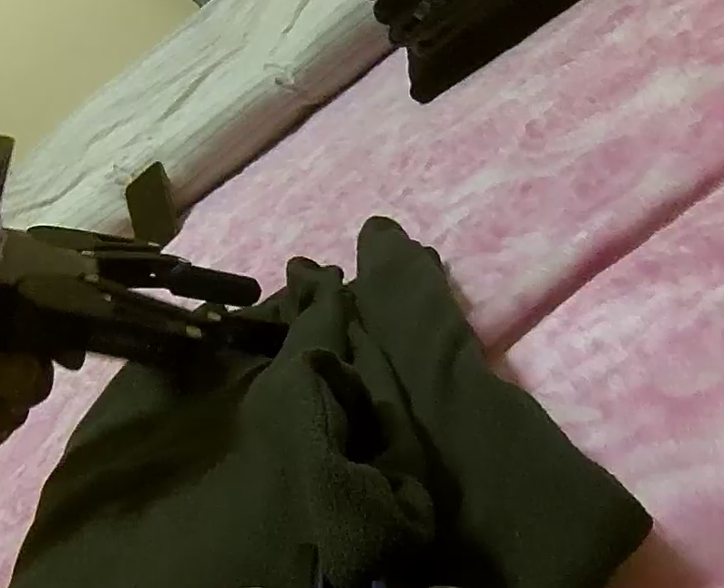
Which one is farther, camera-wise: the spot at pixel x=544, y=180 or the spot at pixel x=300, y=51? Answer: the spot at pixel x=300, y=51
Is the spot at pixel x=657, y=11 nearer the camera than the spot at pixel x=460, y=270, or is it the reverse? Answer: the spot at pixel x=460, y=270
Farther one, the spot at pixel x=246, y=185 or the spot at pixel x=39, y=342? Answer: the spot at pixel x=246, y=185
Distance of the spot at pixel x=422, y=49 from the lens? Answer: 689 mm
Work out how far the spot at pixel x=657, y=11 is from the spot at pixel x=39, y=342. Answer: 500 mm
